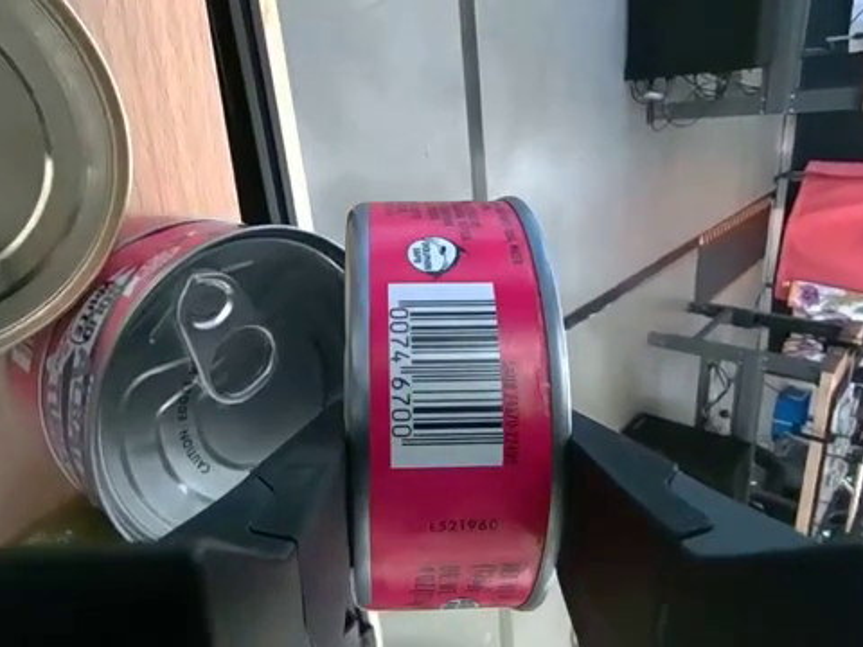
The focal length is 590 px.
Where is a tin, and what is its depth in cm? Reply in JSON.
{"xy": [457, 421], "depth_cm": 8.5}
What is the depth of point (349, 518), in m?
0.084
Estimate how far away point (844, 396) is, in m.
2.829
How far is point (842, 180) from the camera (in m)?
3.542
